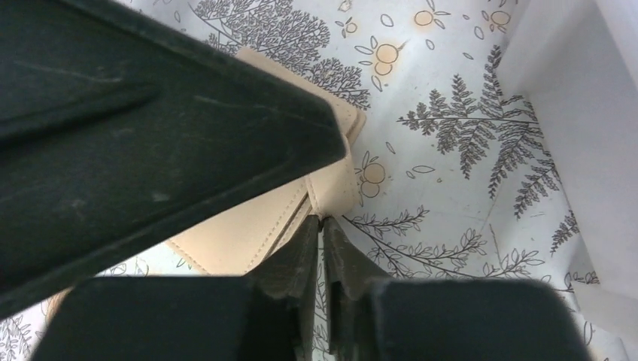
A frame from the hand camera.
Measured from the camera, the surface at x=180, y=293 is 33 mm away.
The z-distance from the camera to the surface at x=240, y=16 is 187 mm.
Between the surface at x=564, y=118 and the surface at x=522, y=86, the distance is 21 mm.
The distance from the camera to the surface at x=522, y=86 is 121 mm.
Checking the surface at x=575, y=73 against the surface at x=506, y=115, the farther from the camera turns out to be the surface at x=506, y=115.
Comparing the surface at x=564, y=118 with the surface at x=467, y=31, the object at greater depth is the surface at x=467, y=31.
